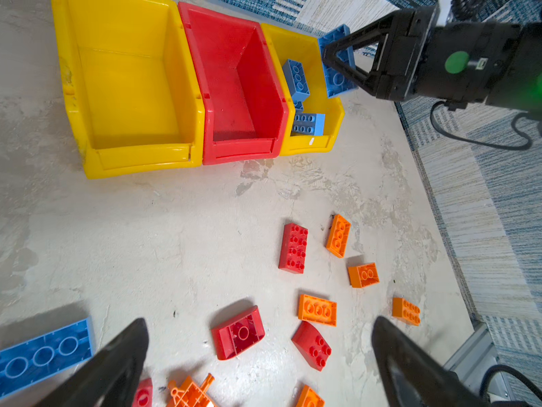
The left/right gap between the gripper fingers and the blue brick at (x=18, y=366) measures 19.1 cm to the left.
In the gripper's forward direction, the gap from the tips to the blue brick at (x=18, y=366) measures 4.1 cm.
